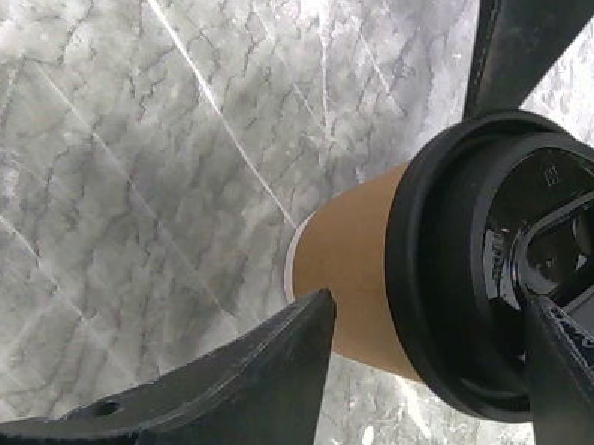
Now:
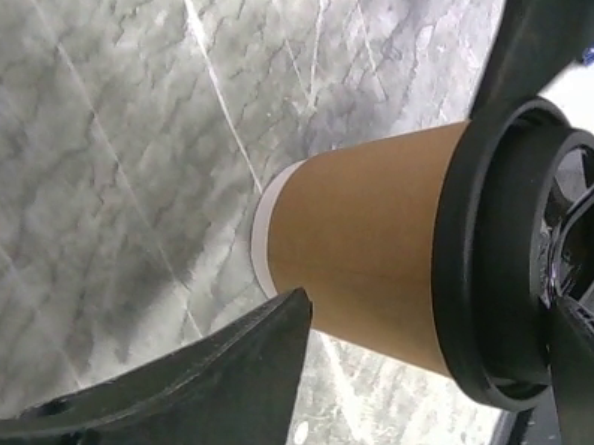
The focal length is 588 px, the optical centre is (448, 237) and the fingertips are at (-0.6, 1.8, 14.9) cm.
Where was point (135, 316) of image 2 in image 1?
[192, 346]
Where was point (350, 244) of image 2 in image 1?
[344, 264]
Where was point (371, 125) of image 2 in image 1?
[393, 142]
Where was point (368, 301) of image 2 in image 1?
[368, 307]
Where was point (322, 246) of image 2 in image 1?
[329, 267]
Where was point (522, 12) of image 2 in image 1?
[497, 7]
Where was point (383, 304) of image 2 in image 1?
[374, 313]
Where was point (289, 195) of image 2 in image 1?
[313, 223]
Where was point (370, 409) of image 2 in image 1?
[437, 408]
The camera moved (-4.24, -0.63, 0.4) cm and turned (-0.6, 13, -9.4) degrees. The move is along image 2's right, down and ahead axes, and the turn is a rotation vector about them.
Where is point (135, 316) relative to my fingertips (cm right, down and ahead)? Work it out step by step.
In image 1: (192, 346)
Lens distortion: small
Without the rotation = (192, 346) rotated by (0.6, -13, 9.4) degrees = (-3, 293)
Disparity in x = -3 - 135 = -138 px
Pixels from centre = -3 - 448 = -451 px
Depth = (focal length · move right - pixels from centre · move ahead) / disparity = (588 · (-4.24) - (-451) · 0.4) / (-138) = (-2493.12 - (-180.4)) / (-138) = -2312.72 / (-138) = 16.8 cm
Right of the camera = (x - centre x) · depth / focal length = (135 - 448) · 16.8 / 588 = -8.9 cm
Down from the camera = (y - centre y) · depth / focal length = (316 - 237) · 16.8 / 588 = 2.3 cm
From the fingertips = (right, down, depth) - fingertips = (-8.9, 2.3, 16.8) - (-0.6, 1.8, 14.9) = (-8.3, 0.5, 1.9) cm
Is that point where the fingertips would close? no
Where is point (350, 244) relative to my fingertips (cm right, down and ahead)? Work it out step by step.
In image 1: (344, 264)
Lens distortion: small
Without the rotation = (344, 264) rotated by (0.6, -13, 9.4) degrees = (196, 229)
Disparity in x = 196 - 350 = -154 px
Pixels from centre = 196 - 448 = -252 px
Depth = (focal length · move right - pixels from centre · move ahead) / disparity = (588 · (-4.24) - (-252) · 0.4) / (-154) = (-2493.12 - (-100.8)) / (-154) = -2392.32 / (-154) = 15.5 cm
Right of the camera = (x - centre x) · depth / focal length = (350 - 448) · 15.5 / 588 = -2.6 cm
Down from the camera = (y - centre y) · depth / focal length = (244 - 237) · 15.5 / 588 = 0.2 cm
From the fingertips = (right, down, depth) - fingertips = (-2.6, 0.2, 15.5) - (-0.6, 1.8, 14.9) = (-2.0, -1.6, 0.6) cm
Is that point where the fingertips would close? no
